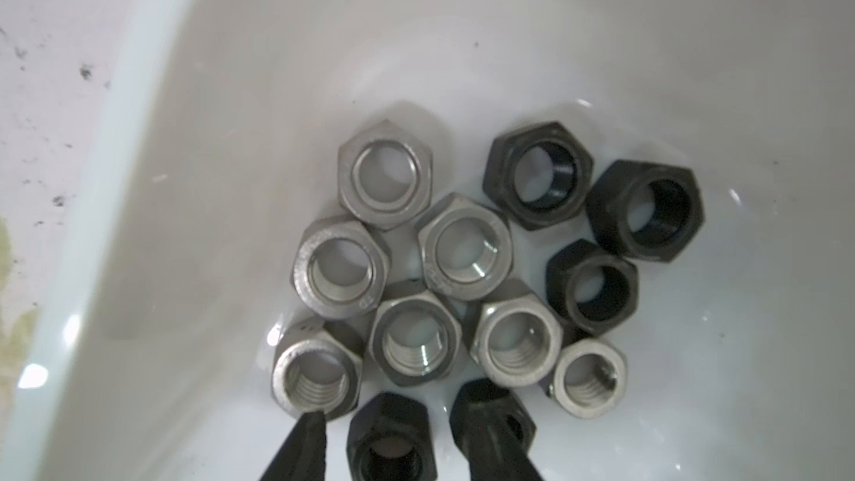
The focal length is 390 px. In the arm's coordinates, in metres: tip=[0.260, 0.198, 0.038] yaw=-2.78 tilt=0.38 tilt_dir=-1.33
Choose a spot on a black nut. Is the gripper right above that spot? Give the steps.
Black nut: at (392, 450)
Spot straight below the gripper: (393, 395)
Offset right in the picture ≈ 0.000 m
Offset up in the picture ≈ -0.017 m
Picture right, in the arm's axes = (cos(yaw), sin(yaw)) = (cos(-2.78), sin(-2.78)) = (-0.935, -0.354)
Picture up, in the arm's axes = (-sin(yaw), cos(yaw)) = (0.354, -0.935)
Move = offset right × picture right + offset up × picture up = 0.000 × (-0.935, -0.354) + (-0.017) × (0.354, -0.935) = (-0.006, 0.016) m
Goal = tip + move = (0.260, 0.198) + (-0.006, 0.016) = (0.254, 0.214) m
Length of the move = √((-0.006)² + 0.016²) = 0.017 m
Lined up (within 0.02 m)? 0.017 < 0.02, so yes
